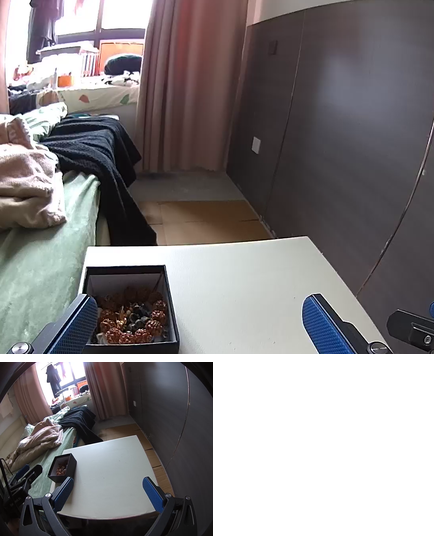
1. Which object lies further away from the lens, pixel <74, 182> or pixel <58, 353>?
Pixel <74, 182>.
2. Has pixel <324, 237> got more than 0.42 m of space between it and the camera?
Yep.
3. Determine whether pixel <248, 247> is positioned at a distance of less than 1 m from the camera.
Yep.
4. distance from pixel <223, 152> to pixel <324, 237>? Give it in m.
1.095 m.
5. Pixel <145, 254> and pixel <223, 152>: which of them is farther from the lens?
Pixel <223, 152>.
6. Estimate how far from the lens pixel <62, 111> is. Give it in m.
1.255 m.
